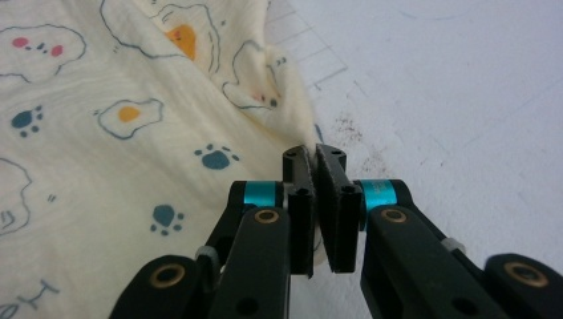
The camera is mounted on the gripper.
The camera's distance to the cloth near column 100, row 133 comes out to one hundred fifty-five millimetres.
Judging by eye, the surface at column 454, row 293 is forty-eight millimetres from the camera.
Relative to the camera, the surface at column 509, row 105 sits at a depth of one hundred sixty-three millimetres.
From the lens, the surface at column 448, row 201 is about one hundred thirty-nine millimetres away.
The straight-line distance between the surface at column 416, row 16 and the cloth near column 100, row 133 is two hundred ten millimetres.
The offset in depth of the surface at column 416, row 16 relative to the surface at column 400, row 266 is one hundred thirty-nine millimetres.
